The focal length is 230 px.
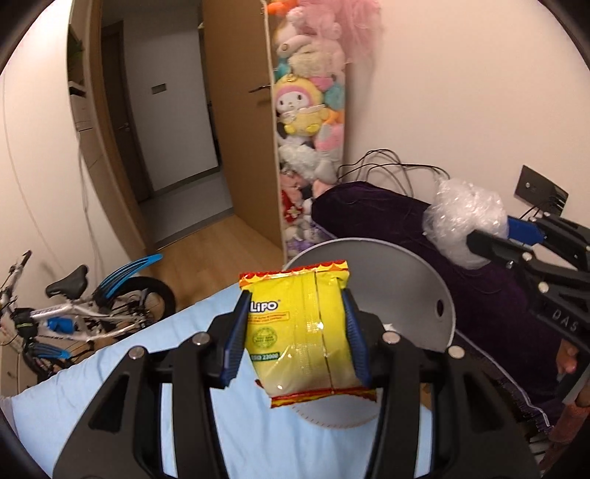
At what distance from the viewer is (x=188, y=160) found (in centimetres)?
249.2

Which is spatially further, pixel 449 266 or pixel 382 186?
pixel 382 186

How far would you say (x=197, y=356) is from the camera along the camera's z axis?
6.5 cm

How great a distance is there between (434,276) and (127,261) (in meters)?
1.261

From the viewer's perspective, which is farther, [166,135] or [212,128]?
[212,128]

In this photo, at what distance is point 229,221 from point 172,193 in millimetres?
1225

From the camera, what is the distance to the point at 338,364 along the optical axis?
8.6 cm

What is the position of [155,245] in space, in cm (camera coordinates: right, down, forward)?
(-117.9, 5.2, 162.7)

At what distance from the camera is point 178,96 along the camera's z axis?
6.493 feet

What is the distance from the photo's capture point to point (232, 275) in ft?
4.399

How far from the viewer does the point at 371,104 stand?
65.8cm

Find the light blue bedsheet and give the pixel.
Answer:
(73, 399)

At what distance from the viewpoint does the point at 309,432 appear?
0.314m

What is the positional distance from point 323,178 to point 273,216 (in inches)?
25.58

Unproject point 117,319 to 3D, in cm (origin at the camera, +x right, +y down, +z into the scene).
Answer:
(-78.2, 35.0, 71.5)

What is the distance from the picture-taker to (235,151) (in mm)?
1374

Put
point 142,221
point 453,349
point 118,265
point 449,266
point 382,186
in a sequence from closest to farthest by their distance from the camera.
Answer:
point 453,349
point 449,266
point 382,186
point 118,265
point 142,221

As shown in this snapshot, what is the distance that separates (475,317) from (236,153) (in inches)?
58.07
